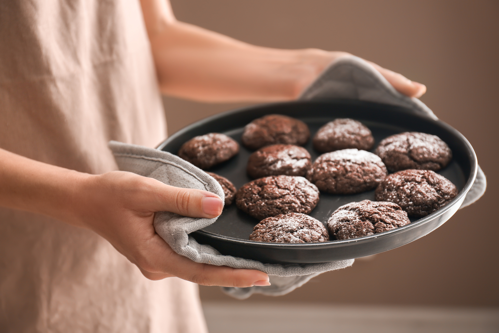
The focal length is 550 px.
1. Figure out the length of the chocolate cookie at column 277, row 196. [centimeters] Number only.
8
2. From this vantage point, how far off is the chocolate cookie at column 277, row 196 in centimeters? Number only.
50
